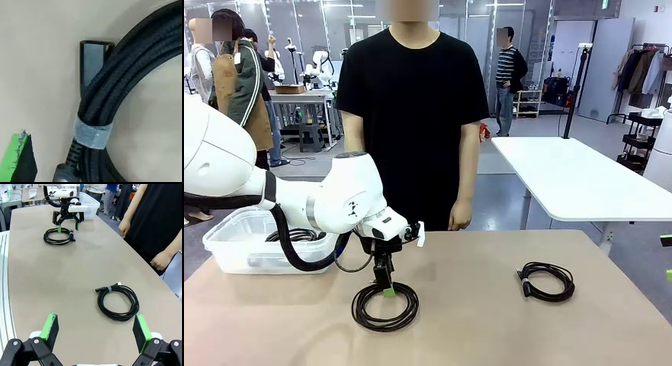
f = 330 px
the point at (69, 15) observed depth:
6 in
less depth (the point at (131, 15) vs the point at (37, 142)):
the point at (131, 15)
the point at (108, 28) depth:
6 in
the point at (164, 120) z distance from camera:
7 in
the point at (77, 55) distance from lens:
7 in
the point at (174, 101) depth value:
7 in
